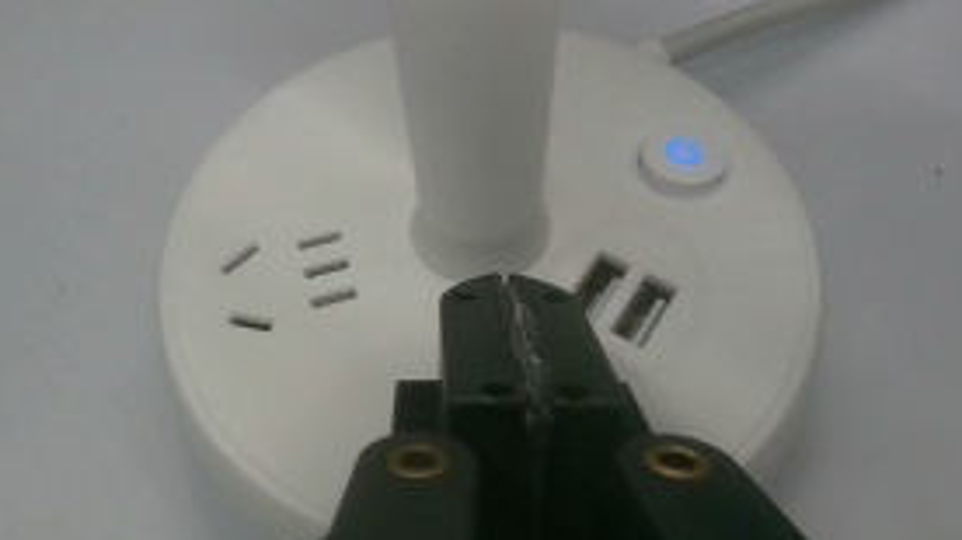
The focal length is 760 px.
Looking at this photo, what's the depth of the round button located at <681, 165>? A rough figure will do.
5 in
